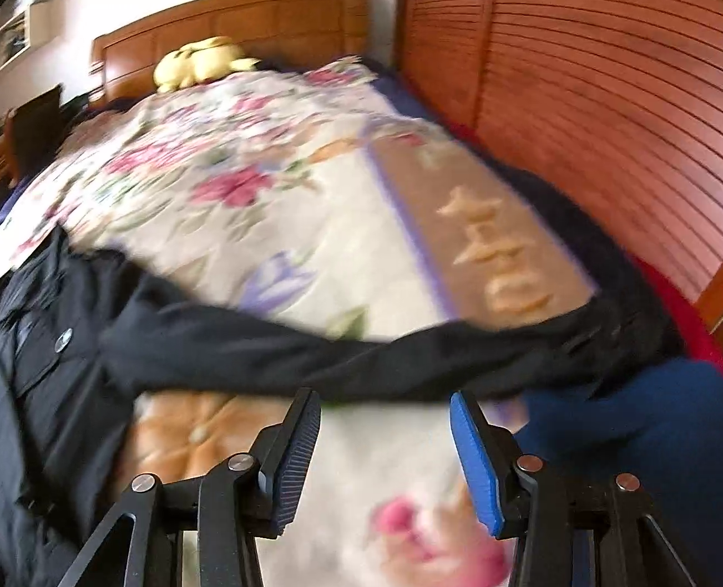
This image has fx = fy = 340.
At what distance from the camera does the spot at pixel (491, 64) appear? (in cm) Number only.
62.9
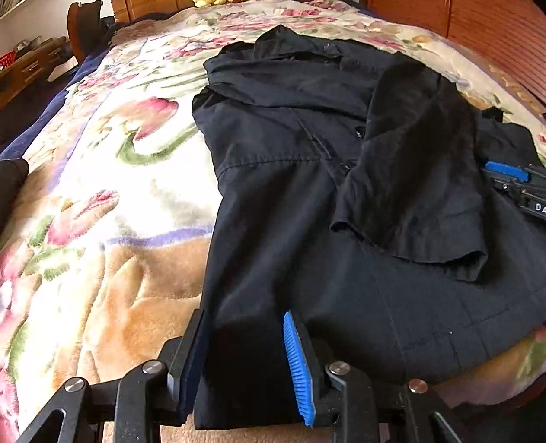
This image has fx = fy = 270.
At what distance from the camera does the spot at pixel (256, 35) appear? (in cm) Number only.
64.4
